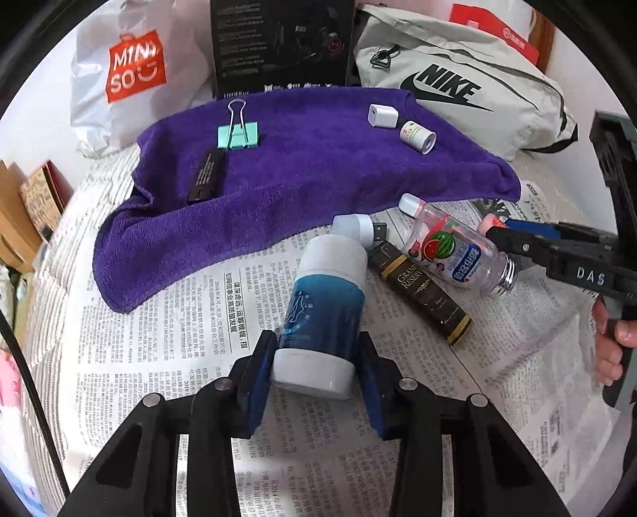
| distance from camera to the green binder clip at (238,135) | 8.0 inches. |
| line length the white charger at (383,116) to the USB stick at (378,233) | 7.3 inches. |
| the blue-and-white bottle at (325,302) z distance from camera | 4.0 inches. |
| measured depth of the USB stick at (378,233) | 5.9 inches. |
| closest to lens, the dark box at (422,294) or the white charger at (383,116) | The dark box. |
